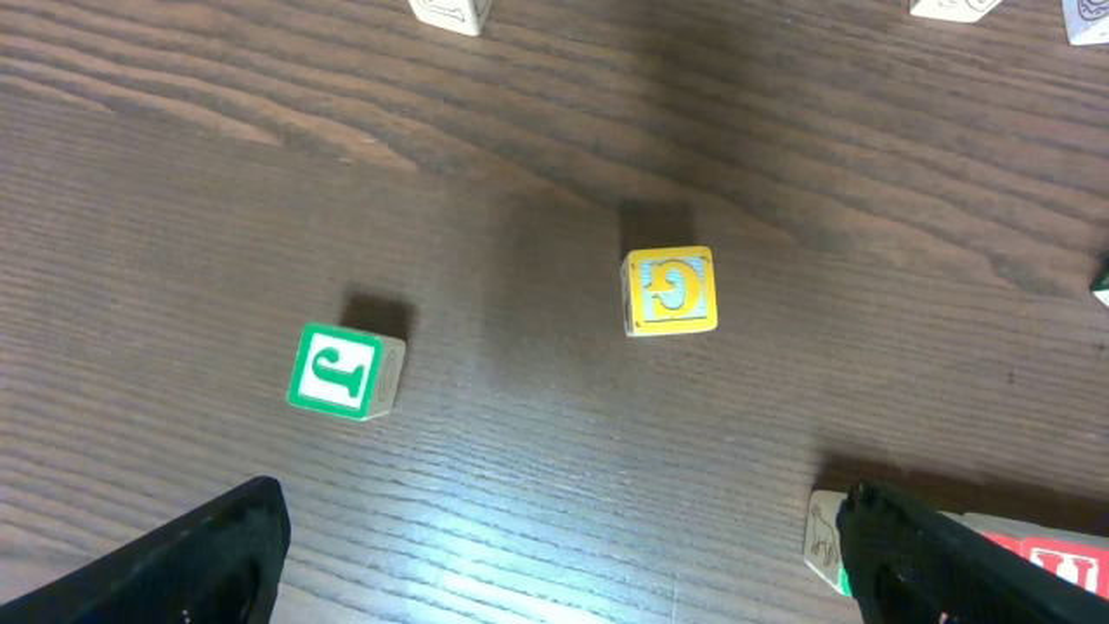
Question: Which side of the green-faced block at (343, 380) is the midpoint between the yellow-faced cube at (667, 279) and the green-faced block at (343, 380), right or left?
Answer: right

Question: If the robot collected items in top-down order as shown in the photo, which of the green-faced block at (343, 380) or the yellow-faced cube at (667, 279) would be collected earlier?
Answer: the yellow-faced cube

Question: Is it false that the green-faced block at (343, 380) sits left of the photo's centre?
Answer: no

